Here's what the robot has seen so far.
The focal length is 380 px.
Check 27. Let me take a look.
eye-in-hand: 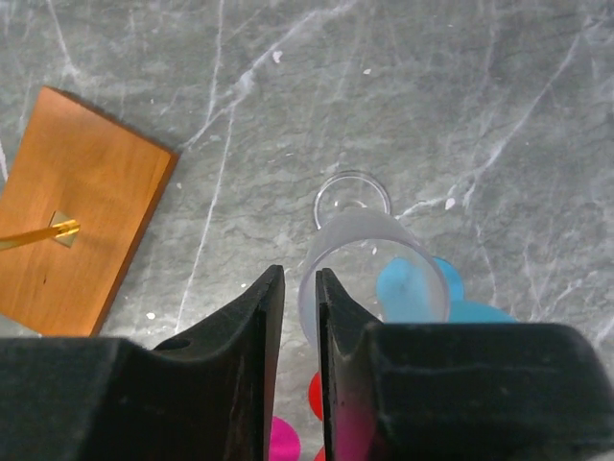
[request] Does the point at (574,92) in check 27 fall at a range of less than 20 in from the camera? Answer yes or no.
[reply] yes
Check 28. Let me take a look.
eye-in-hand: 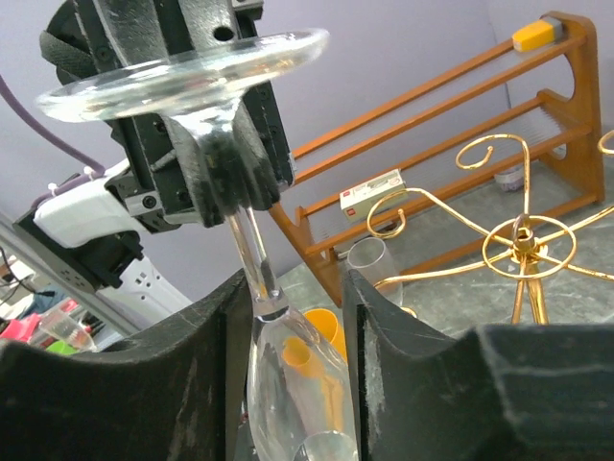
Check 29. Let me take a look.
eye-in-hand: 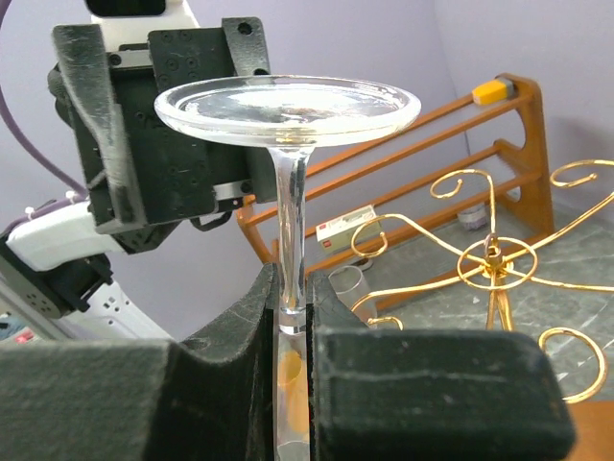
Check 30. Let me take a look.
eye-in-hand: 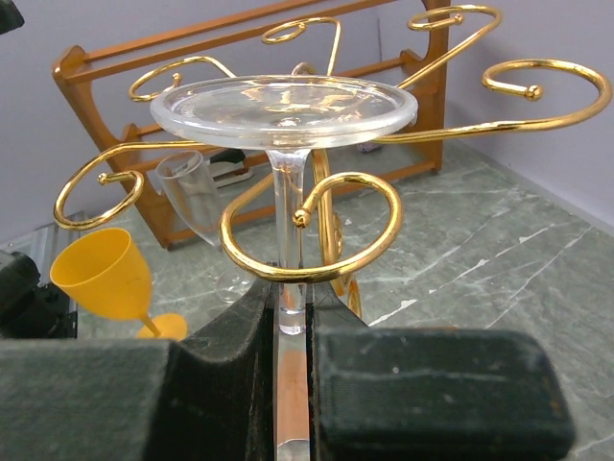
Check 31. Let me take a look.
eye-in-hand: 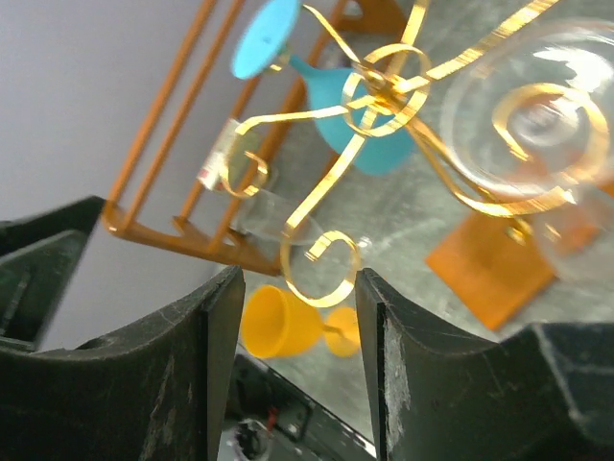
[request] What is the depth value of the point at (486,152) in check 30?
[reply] 26.9 in
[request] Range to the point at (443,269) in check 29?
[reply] 29.5 in
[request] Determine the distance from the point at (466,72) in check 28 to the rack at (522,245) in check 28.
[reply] 16.2 in
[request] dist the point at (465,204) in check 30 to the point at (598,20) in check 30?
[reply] 10.7 in
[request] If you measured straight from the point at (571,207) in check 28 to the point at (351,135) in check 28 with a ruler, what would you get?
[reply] 15.4 in
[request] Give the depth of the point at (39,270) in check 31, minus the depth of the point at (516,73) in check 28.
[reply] -9.5 in
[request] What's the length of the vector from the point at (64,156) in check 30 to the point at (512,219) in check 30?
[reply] 30.9 in
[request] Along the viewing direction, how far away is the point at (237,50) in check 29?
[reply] 7.7 in
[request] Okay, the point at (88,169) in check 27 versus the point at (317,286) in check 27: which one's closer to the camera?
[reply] the point at (317,286) in check 27
